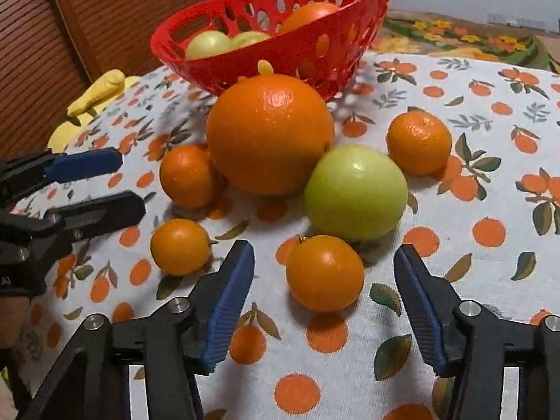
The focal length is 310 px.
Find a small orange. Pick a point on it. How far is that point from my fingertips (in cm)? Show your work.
Where the fingertips would meet: at (326, 252), depth ≈ 12.9 cm
Small orange: at (325, 272), depth ≈ 12.4 cm
Ahead = object depth − fingertip depth = 12.4 − 12.9 = -0.5 cm
Right of the fingertips ≈ 0.0 cm
Down from the fingertips ≈ 0.7 cm
Total distance = √(ahead² + right² + down²) = √((-0.5)² + 0.0² + 0.7²) = 0.9 cm
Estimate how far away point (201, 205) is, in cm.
19.9
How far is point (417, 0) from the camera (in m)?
1.787
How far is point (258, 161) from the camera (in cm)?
16.2
